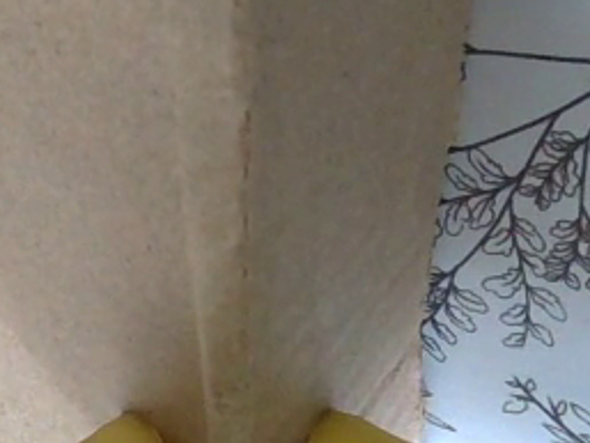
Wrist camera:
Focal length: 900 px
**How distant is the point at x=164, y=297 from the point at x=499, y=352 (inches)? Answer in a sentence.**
From the point at x=499, y=352 to the point at x=164, y=297 it is 2.0 inches.

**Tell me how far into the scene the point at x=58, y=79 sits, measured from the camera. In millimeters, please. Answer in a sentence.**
The distance from the camera to the point at x=58, y=79 is 72 millimeters.

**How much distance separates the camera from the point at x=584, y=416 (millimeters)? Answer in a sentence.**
The camera sees the point at x=584, y=416 at a depth of 111 millimeters.

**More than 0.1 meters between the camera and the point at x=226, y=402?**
No.

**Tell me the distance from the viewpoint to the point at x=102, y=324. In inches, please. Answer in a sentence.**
From the lens, the point at x=102, y=324 is about 3.5 inches away.

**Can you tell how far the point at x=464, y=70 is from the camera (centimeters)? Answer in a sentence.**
The distance from the camera to the point at x=464, y=70 is 9.4 centimeters.

